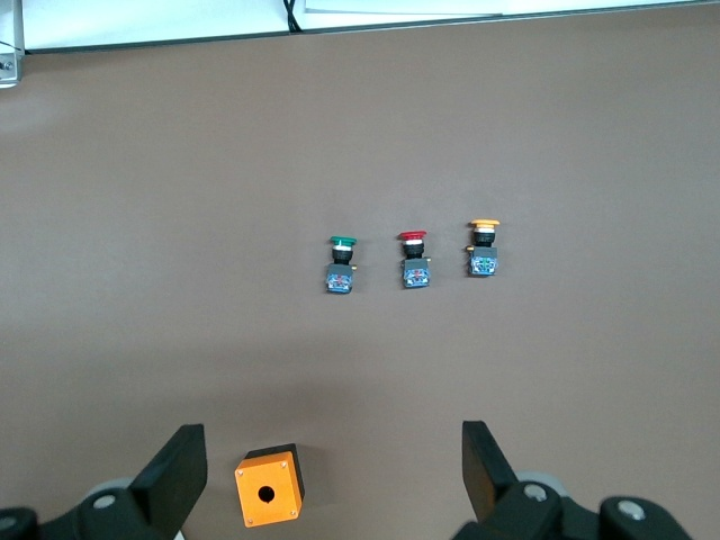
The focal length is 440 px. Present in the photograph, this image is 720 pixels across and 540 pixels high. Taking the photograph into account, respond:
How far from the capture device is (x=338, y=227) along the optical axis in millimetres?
636

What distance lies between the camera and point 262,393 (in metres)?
0.64

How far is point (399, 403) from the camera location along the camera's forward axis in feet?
2.08

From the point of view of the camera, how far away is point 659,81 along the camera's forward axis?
62.3cm

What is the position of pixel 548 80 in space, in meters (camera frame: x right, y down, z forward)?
(0.270, -0.278, 0.628)

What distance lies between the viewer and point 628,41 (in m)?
0.62

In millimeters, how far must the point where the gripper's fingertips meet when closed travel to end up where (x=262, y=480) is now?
480

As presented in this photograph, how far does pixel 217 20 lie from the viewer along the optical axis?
2.068 feet

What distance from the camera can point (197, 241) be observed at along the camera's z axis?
2.102ft

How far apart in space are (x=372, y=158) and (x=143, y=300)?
39.9cm

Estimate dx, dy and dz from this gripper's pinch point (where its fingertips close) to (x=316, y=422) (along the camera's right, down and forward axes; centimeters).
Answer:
(-5.6, 16.1, 47.2)

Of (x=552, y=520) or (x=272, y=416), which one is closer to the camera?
(x=552, y=520)

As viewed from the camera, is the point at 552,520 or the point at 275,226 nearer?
the point at 552,520

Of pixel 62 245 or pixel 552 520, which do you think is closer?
pixel 552 520

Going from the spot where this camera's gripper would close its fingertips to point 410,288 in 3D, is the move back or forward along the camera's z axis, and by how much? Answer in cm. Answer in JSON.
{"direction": "forward", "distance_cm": 46.9}

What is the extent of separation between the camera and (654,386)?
24.51 inches

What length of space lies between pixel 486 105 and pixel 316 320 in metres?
0.40

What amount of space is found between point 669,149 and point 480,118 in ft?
0.91

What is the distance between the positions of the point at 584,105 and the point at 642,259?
0.24 metres

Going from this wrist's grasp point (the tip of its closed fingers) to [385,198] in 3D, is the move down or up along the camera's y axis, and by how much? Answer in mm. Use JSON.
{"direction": "up", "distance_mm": 166}

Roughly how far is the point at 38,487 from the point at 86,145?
0.52m

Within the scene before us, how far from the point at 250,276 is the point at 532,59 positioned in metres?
0.52

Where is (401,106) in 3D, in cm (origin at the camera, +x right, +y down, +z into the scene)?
(5.6, -24.1, 63.3)

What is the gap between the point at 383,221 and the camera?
634mm

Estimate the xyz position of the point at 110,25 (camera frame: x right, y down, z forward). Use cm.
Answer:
(-37.0, -36.2, 63.3)
